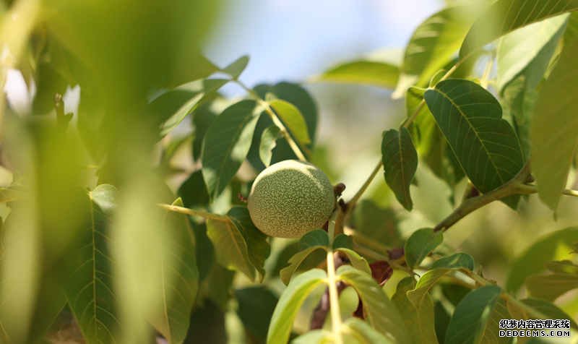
The breadth of the green walnut fruit is about 4.4 centimeters.
From the lens, the green walnut fruit is about 40.9 centimeters away.
